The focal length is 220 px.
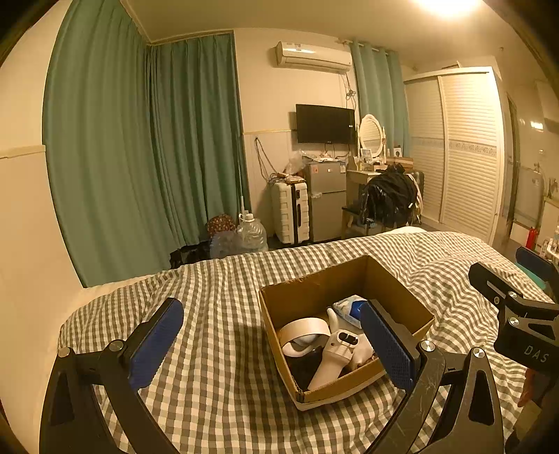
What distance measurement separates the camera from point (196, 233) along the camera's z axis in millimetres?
2252

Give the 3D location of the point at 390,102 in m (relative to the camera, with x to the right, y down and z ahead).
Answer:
(1.517, -1.737, 2.026)

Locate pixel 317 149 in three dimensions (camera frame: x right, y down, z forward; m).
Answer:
(0.494, -0.961, 2.141)

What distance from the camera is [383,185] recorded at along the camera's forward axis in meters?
1.302

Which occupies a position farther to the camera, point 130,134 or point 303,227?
point 303,227

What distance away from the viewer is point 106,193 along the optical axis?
0.880 meters

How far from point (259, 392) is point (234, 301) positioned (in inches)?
7.16

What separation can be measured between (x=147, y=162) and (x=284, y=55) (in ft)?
5.614

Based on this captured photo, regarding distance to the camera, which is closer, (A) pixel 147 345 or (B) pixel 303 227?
(A) pixel 147 345

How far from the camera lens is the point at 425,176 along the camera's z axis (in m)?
2.170

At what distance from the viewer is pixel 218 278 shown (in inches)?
17.77

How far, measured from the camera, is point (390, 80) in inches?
75.60

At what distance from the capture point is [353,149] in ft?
7.203

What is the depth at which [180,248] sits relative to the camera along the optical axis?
2.152 metres

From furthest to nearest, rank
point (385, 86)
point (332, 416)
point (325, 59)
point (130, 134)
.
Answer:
1. point (385, 86)
2. point (325, 59)
3. point (130, 134)
4. point (332, 416)

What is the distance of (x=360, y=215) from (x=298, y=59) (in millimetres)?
1759

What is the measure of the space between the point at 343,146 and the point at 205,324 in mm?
2396

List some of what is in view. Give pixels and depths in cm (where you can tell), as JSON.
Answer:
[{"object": "white VR controller", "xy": [335, 356], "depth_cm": 24.3}, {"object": "white suitcase", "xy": [290, 211], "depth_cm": 190.2}, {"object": "water jug", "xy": [252, 232]}, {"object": "white strap ring", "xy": [300, 330]}, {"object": "louvred wardrobe", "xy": [461, 168]}, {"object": "open cardboard box", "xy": [314, 293], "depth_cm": 36.5}]
